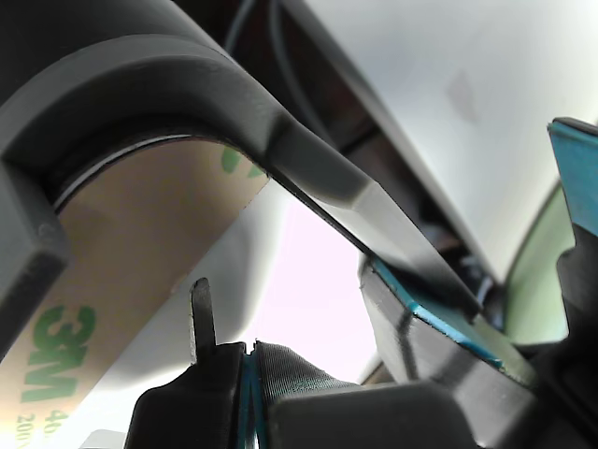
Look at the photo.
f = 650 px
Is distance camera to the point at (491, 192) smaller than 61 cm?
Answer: Yep
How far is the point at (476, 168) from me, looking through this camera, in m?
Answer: 0.382 m
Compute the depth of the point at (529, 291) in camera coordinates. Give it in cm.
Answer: 53.2 cm
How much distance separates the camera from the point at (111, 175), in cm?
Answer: 8.8 cm
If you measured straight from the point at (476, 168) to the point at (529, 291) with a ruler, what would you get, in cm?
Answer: 19.6 cm
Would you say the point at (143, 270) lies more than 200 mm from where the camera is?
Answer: Nope
